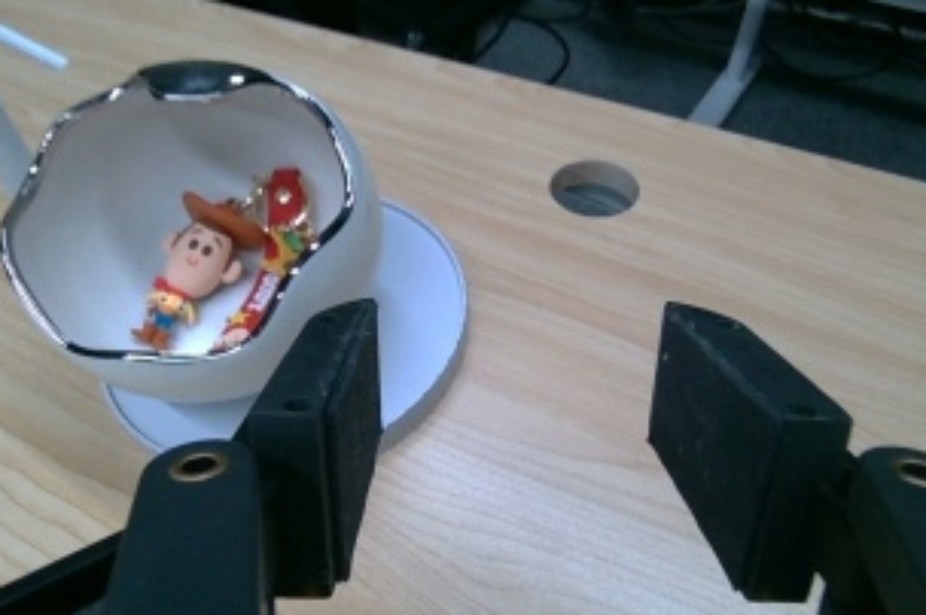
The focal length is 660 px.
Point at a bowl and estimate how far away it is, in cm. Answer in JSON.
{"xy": [199, 172], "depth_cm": 30.5}
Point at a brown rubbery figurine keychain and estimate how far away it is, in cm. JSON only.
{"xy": [202, 266], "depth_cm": 28.7}
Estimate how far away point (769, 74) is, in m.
1.607
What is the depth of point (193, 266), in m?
0.286
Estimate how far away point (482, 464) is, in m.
0.268
